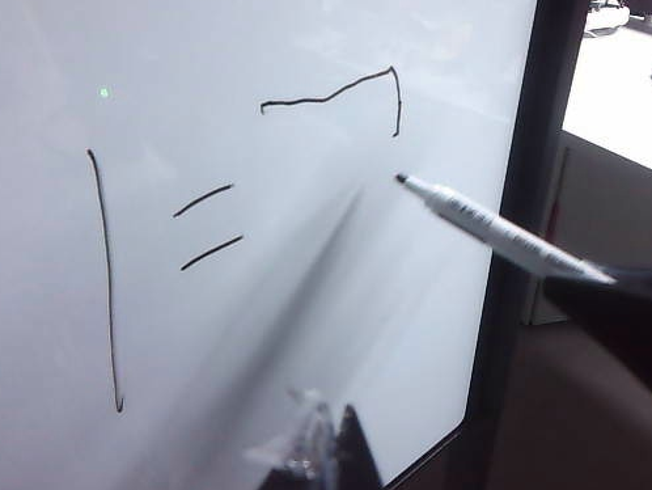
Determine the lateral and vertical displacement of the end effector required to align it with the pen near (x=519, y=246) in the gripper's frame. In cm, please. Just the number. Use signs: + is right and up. (6.8, -7.7)
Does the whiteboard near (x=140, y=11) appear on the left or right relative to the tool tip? left
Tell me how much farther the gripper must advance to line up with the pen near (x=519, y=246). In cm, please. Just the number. 16.4
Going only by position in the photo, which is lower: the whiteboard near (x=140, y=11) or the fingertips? the fingertips
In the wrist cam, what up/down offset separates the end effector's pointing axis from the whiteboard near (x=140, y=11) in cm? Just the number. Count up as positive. 3.4
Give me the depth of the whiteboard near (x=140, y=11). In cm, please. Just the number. 20.2
